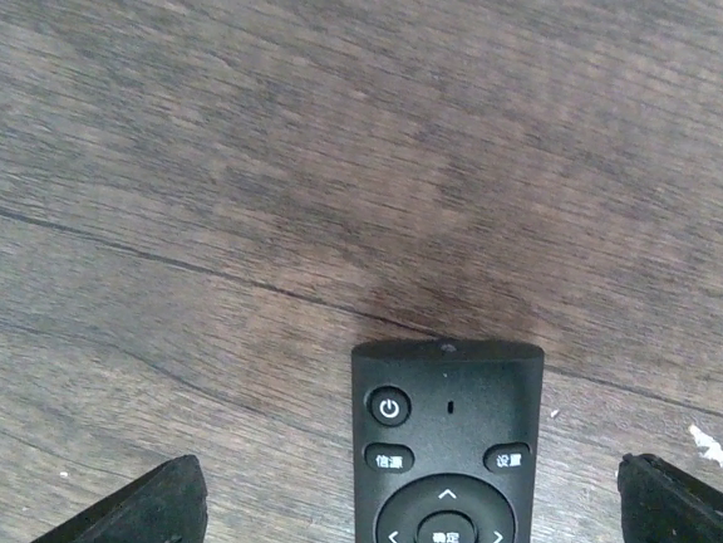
Question: With a tolerance of 3 cm, is the gripper pointed at the remote control @ <444, 409>?
Answer: Yes.

Question: What's the forward offset of the remote control @ <444, 409> from the fingertips along the tool axis?
Answer: 0.8 cm.

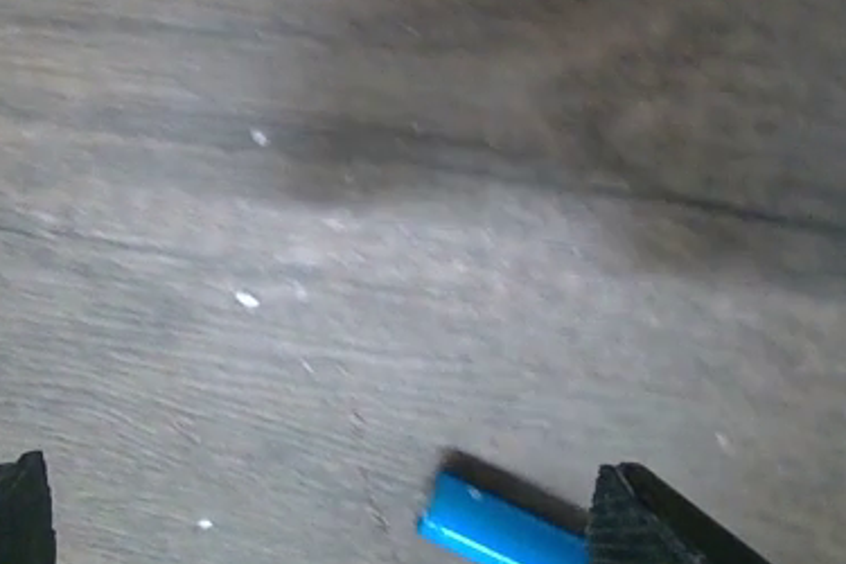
Question: What's the forward offset of the blue battery @ <477, 526> from the fingertips along the tool axis?
Answer: 3.0 cm.

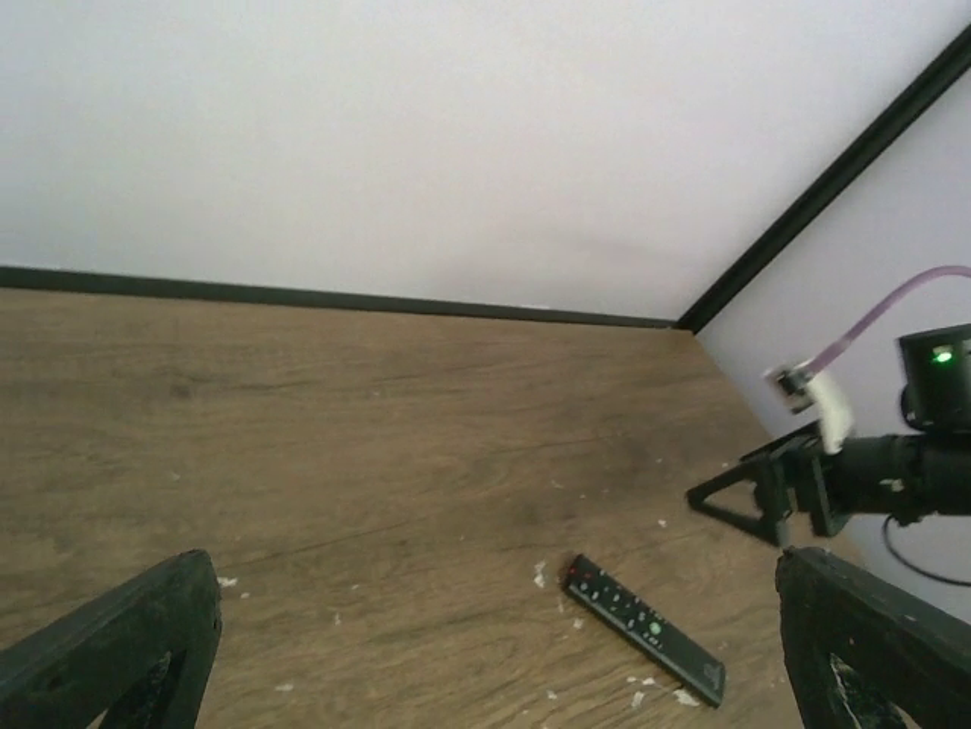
Question: What's the forward offset of the remote control @ <587, 583> from the fingertips along the tool axis?
Answer: 28.7 cm.

